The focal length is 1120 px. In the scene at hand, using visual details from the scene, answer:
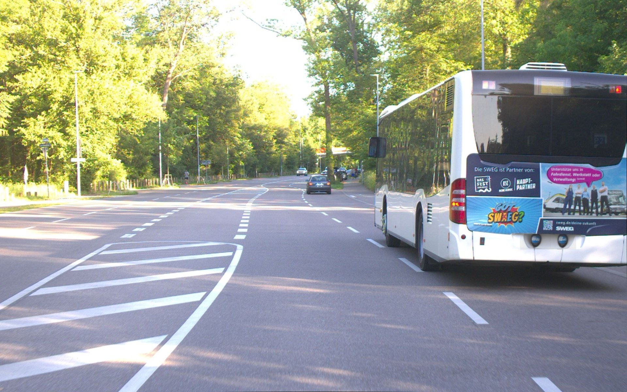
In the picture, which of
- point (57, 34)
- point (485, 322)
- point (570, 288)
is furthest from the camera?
point (57, 34)

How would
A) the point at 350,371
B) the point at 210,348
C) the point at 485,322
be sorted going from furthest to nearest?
1. the point at 485,322
2. the point at 210,348
3. the point at 350,371

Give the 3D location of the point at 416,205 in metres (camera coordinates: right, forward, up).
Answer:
(1.81, 19.26, -0.23)

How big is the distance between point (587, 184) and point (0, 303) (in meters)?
7.13

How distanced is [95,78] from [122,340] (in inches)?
2746

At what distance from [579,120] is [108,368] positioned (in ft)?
24.2

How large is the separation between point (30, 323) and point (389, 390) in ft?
15.1

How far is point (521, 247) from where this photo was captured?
13688 mm

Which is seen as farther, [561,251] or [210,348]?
[561,251]

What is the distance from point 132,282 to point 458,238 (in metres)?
4.44

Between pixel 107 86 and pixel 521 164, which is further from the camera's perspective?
pixel 107 86

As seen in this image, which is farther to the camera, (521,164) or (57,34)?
(57,34)

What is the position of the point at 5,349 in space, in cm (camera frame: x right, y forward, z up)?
(-260, 951, -133)

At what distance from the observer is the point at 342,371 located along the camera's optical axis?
8.65 metres

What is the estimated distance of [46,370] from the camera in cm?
851

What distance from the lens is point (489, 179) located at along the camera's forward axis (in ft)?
44.9

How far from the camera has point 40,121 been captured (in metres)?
79.0

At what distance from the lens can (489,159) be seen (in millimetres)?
13710

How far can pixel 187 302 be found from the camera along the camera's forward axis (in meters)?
13.0

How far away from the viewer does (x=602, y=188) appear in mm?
13709

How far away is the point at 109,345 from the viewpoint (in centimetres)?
975

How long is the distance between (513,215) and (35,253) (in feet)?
32.1

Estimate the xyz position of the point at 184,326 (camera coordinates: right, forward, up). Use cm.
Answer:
(-125, 1100, -132)
